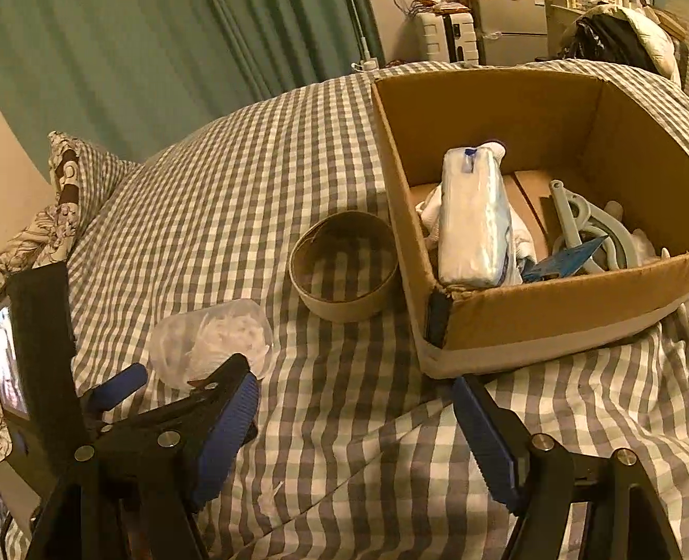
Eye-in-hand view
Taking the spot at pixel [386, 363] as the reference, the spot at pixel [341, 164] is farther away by 5.1 in.
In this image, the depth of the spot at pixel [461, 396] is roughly 3.9 in.
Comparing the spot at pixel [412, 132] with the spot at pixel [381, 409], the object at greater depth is the spot at pixel [412, 132].
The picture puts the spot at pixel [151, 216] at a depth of 15.7 in.
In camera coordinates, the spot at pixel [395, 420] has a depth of 6.5 in.
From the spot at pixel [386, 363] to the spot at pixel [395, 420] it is 1.6 in.
